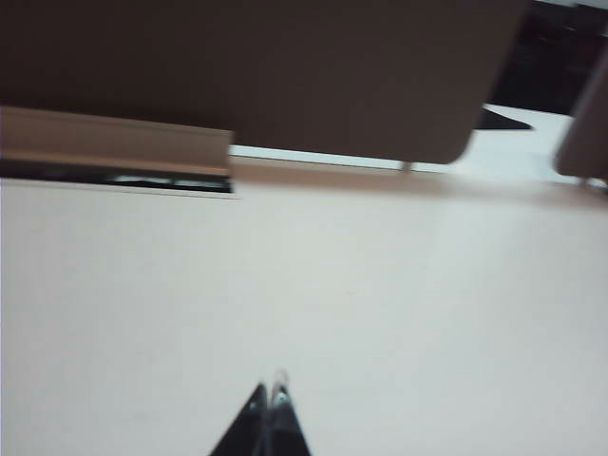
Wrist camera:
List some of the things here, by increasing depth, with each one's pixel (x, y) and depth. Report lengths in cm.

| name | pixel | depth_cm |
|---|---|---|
| dark brown desk divider | [405, 81] | 66.9 |
| dark brown desk divider | [583, 152] | 83.3 |

